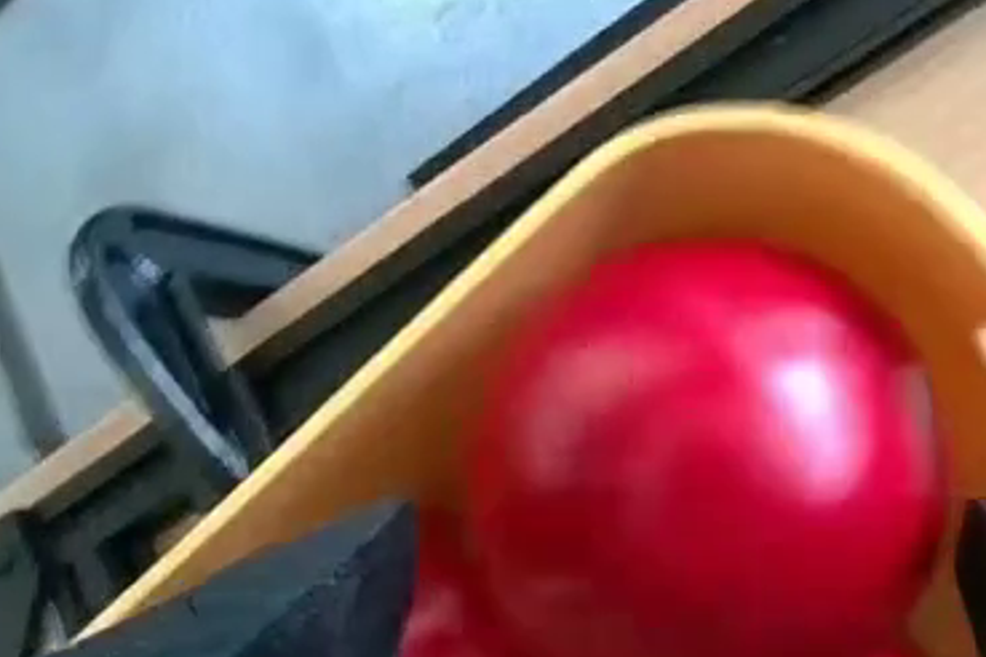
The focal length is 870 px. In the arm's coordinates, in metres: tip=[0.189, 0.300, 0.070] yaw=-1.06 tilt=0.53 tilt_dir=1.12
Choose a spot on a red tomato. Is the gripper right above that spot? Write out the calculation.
Red tomato: at (701, 479)
Where the gripper would land: (677, 541)
Error right in the picture ≈ 0.004 m
Error up in the picture ≈ 0.008 m
Picture right, in the arm's axes = (cos(yaw), sin(yaw)) = (cos(-1.06), sin(-1.06)) = (0.489, -0.872)
Picture up, in the arm's axes = (-sin(yaw), cos(yaw)) = (0.872, 0.489)
Move = error right × picture right + error up × picture up = 0.004 × (0.489, -0.872) + 0.008 × (0.872, 0.489) = (0.009, 0.000) m
New position = tip + move = (0.189, 0.300) + (0.009, 0.000) = (0.198, 0.300) m
Length of the move = √(0.009² + 0.000²) = 0.009 m
Lined up (within 0.02 m)? 0.009 < 0.02, so yes
